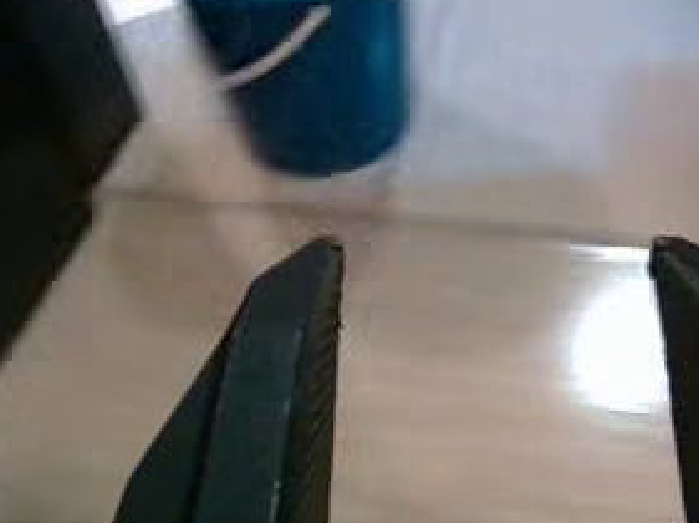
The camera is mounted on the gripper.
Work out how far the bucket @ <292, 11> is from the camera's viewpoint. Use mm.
975

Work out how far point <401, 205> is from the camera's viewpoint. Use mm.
1153

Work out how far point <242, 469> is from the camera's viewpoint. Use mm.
77

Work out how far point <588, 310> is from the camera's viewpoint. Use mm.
1013

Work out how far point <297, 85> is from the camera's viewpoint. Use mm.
1076

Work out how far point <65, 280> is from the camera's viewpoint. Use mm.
1161

